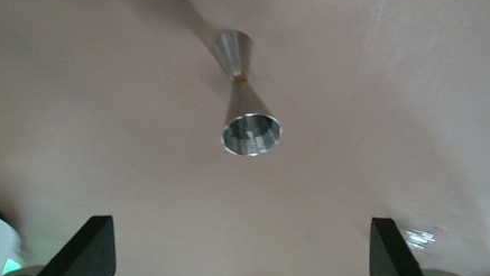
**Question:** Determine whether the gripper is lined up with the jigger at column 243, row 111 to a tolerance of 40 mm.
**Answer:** Yes

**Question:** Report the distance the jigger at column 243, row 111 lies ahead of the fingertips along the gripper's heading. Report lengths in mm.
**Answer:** 168 mm

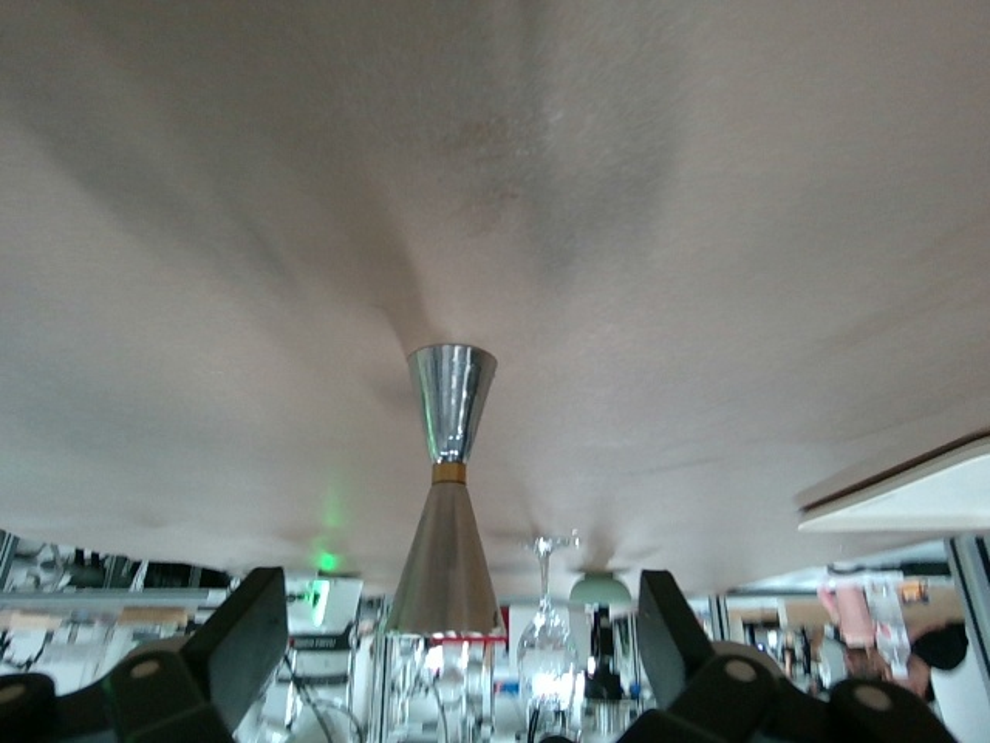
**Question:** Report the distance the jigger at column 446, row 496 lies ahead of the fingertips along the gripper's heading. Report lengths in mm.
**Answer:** 85 mm

